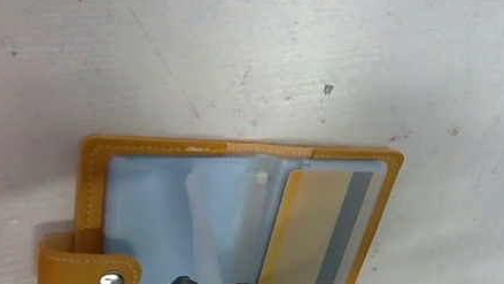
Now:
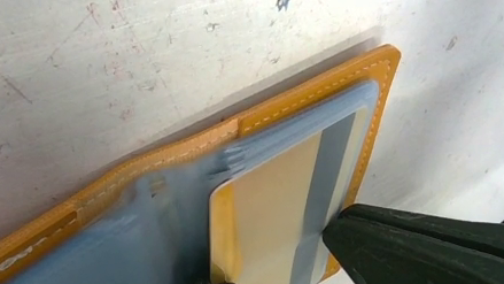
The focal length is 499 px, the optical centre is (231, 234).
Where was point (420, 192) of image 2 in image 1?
[449, 245]
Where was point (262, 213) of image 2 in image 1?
[311, 212]
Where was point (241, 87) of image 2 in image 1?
[302, 133]
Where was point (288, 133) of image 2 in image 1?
[329, 163]
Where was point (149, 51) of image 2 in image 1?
[255, 105]
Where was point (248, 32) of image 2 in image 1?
[307, 104]
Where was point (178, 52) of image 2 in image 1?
[269, 108]
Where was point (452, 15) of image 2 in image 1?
[452, 112]
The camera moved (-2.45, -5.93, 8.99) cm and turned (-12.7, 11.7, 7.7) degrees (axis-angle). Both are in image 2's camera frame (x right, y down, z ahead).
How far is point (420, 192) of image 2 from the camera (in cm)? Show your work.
Match in image 1: (449, 245)
Lens distortion: small
Without the rotation = (449, 245) rotated by (12.7, -11.7, -7.7) degrees = (332, 114)
Shift in x = 332 - 420 = -88 px
Pixels from centre = 332 - 231 = 101 px
Depth = (focal length · move right - pixels from centre · move ahead) / shift = (499 · (-2.45) - 101 · 8.99) / (-88) = (-1222.55 - 907.99) / (-88) = -2130.54 / (-88) = 24.2 cm
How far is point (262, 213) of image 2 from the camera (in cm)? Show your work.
Match in image 1: (311, 212)
Lens distortion: small
Without the rotation = (311, 212) rotated by (12.7, -11.7, -7.7) degrees = (198, 95)
Shift in y = 95 - 213 = -118 px
Pixels from centre = 95 - 234 = -139 px
Depth = (focal length · move down - pixels from centre · move ahead) / shift = (499 · (-5.93) - (-139) · 8.99) / (-118) = (-2959.07 - (-1249.61)) / (-118) = -1709.46 / (-118) = 14.5 cm
